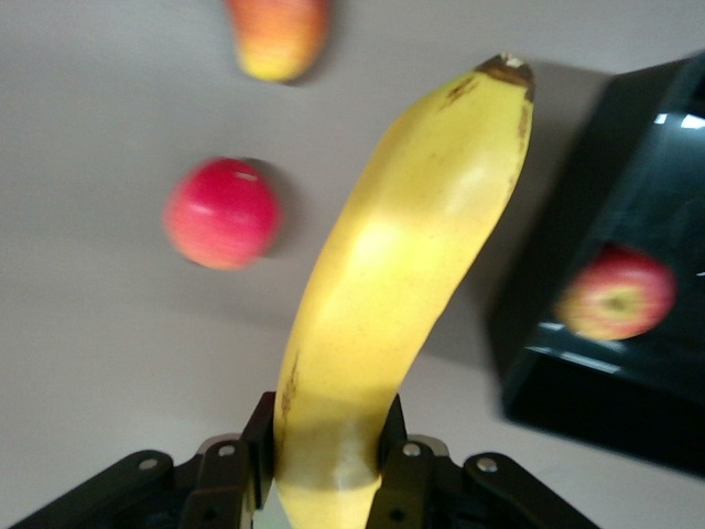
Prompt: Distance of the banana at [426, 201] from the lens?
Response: Approximately 0.097 m.

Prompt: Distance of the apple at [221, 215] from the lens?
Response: Approximately 0.284 m.

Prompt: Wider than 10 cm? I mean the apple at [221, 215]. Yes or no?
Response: no

